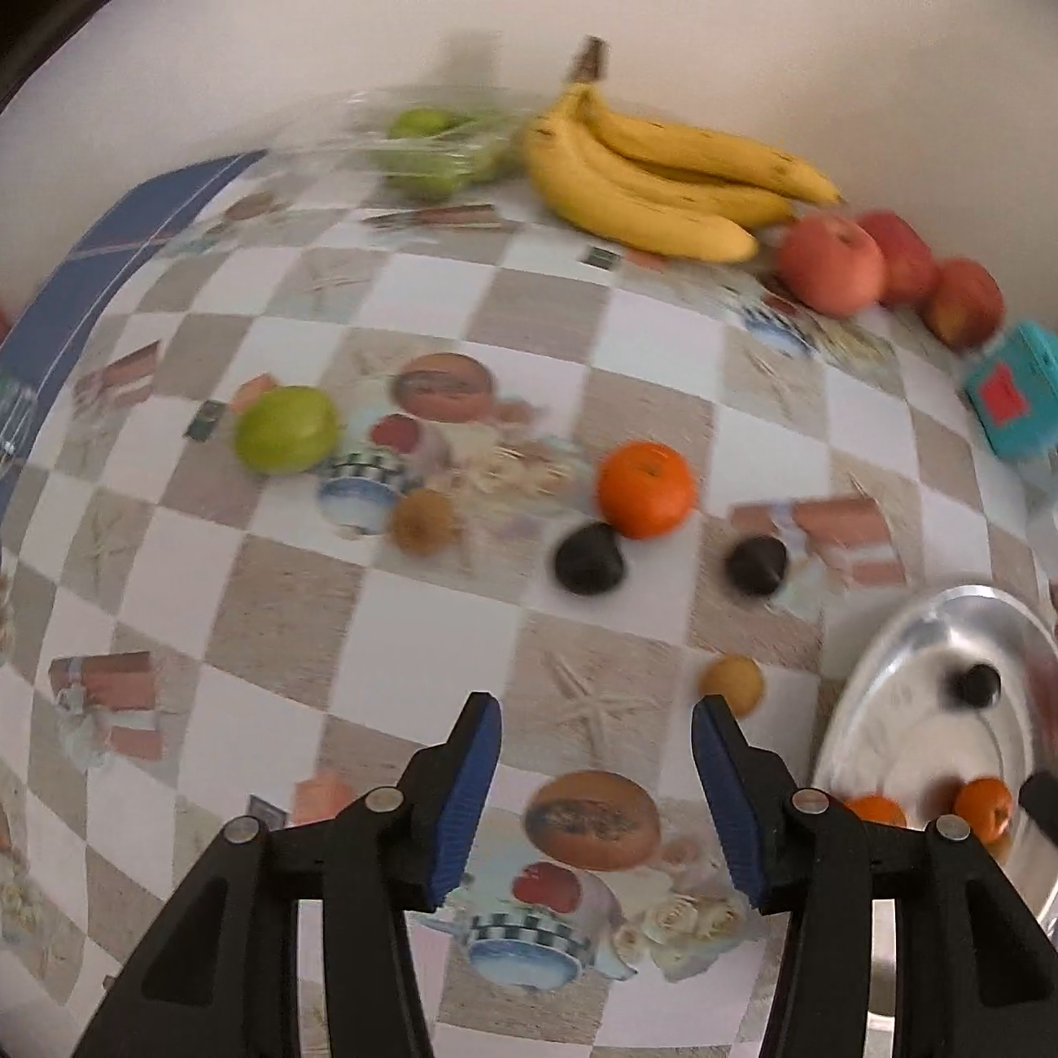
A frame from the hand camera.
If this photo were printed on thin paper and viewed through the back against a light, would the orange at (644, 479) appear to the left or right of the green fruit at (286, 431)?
left
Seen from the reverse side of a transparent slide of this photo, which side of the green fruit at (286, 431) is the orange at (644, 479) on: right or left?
left
